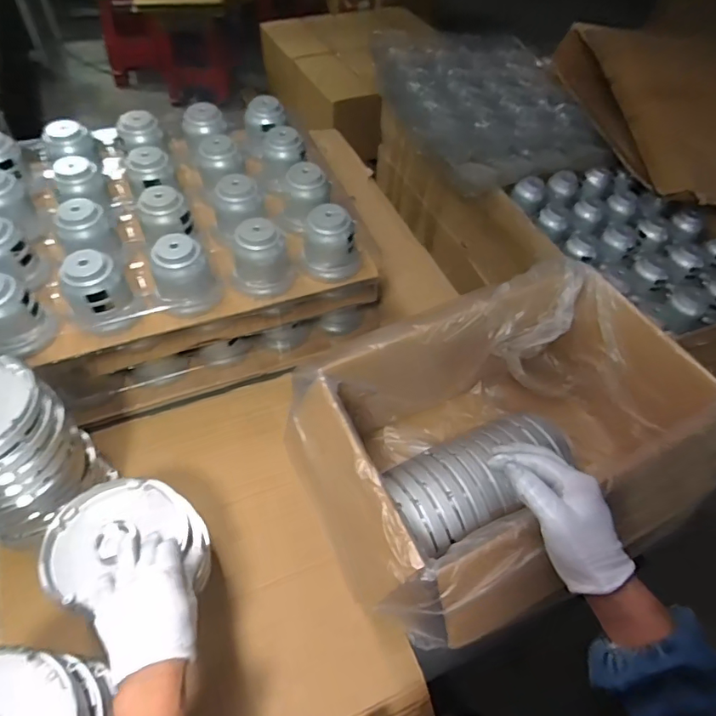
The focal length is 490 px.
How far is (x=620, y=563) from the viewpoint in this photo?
1.209 ft

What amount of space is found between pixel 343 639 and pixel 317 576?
82 mm

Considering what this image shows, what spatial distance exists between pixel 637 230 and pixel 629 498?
801 millimetres

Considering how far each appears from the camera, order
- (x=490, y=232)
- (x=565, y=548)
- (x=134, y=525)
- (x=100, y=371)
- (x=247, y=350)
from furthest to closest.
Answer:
(x=490, y=232), (x=247, y=350), (x=100, y=371), (x=134, y=525), (x=565, y=548)

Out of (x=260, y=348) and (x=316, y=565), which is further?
(x=260, y=348)

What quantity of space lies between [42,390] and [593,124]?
1240mm

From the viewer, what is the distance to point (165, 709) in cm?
37.9

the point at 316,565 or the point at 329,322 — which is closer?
the point at 316,565

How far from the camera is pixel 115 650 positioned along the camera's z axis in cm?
41.4

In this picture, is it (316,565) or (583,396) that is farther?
(583,396)

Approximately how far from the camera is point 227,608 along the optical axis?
62.1cm

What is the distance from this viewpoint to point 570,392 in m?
0.81

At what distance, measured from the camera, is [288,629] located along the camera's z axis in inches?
24.02

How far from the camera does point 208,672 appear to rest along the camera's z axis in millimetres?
579

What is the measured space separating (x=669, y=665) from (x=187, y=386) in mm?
717

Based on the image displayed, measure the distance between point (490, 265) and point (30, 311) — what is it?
0.98m

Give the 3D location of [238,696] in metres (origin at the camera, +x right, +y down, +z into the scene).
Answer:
(-0.141, 0.401, 0.567)

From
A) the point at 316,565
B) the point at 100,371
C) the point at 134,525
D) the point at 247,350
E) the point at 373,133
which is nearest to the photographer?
the point at 134,525

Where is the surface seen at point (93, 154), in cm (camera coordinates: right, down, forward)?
(-42.0, -32.3, 80.8)

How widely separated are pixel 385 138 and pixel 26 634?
153.2cm

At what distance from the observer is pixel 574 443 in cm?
77.0

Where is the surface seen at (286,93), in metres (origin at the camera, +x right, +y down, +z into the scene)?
(-0.333, -1.247, 2.392)

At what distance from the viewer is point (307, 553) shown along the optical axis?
656 millimetres
